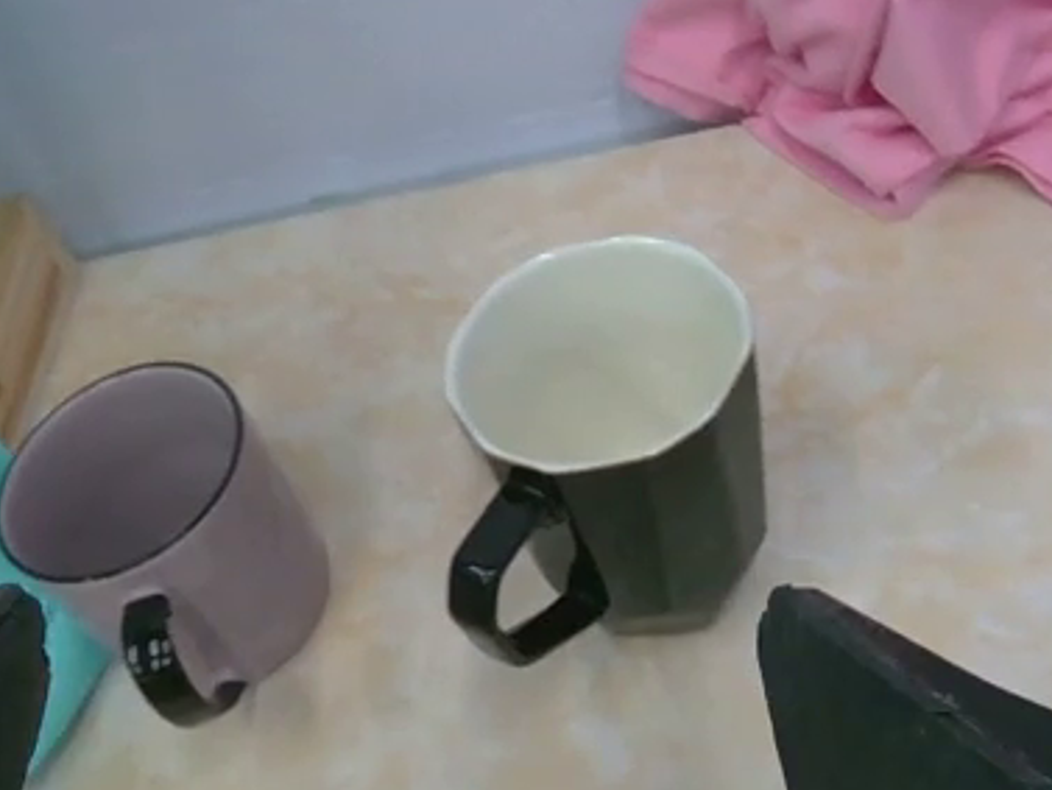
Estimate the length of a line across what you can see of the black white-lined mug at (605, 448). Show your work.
True size ≈ 11.3 cm
Opposite edges: (605, 241), (605, 623)
Apparent size = 623 - 241 = 382 px
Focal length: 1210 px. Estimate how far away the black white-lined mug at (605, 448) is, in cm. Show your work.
Depth = focal length * true size / apparent size = 1210 * 11.3 / 382 = 35.8 cm
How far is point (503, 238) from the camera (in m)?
0.536
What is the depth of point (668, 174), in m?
0.531
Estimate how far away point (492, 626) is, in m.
0.310
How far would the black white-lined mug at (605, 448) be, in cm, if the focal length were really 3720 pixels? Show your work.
Depth = focal length * true size / apparent size = 3720 * 11.3 / 382 = 110.0 cm
